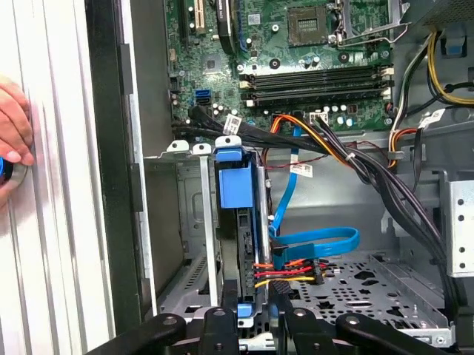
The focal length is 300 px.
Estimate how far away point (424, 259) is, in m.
0.281
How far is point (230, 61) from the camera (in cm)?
33.1
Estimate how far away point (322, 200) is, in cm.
34.9
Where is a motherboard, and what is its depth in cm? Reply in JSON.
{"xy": [296, 44], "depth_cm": 32.3}
